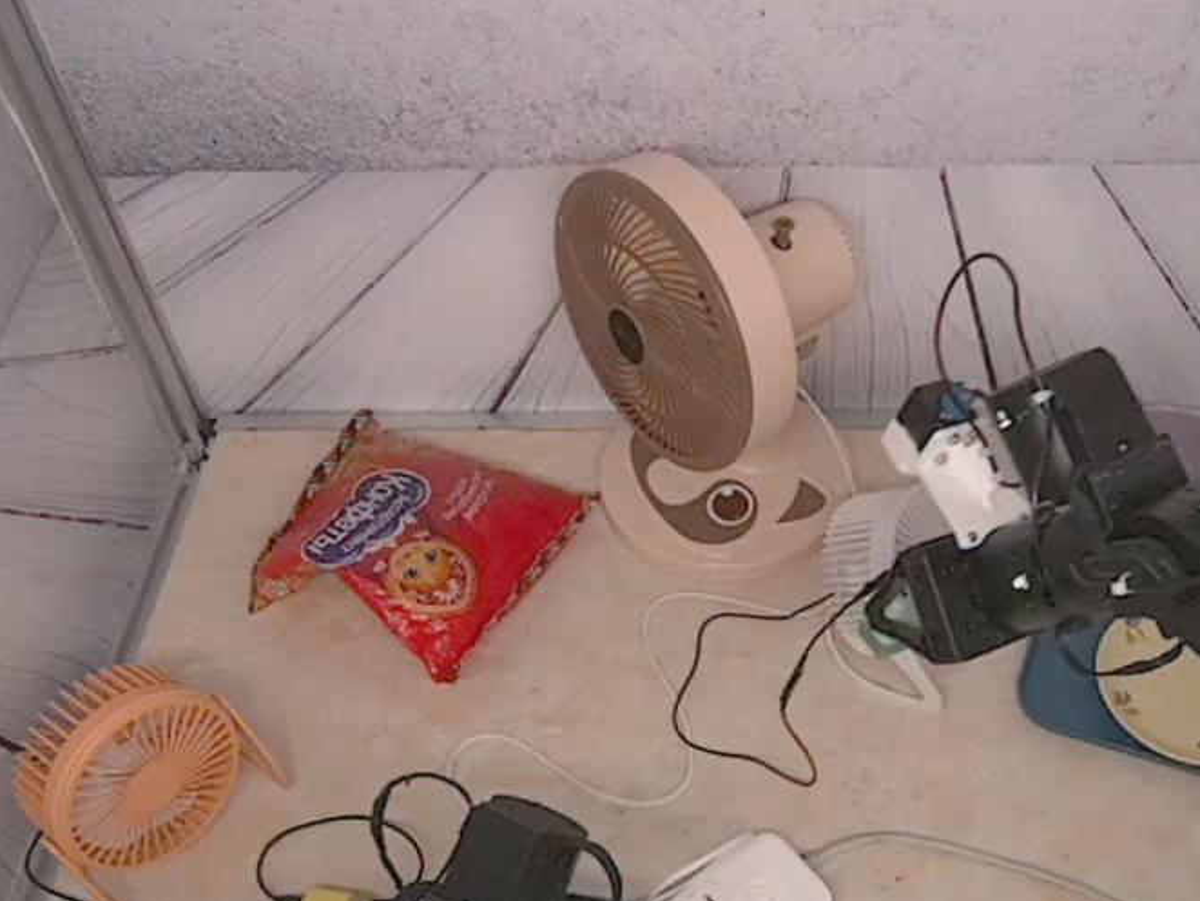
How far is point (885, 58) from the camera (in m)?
1.010
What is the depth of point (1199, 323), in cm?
120.2
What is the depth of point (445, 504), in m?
1.095
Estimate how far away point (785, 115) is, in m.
1.046
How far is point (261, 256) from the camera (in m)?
1.145
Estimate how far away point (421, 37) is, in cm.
99.6
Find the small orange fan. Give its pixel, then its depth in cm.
(125, 769), 89.5 cm
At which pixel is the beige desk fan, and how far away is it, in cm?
(695, 310), 92.6 cm
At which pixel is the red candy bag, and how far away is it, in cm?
(441, 544), 106.3 cm
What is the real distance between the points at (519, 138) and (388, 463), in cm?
28.5
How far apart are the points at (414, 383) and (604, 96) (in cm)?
34.9
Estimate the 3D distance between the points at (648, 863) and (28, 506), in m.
0.533
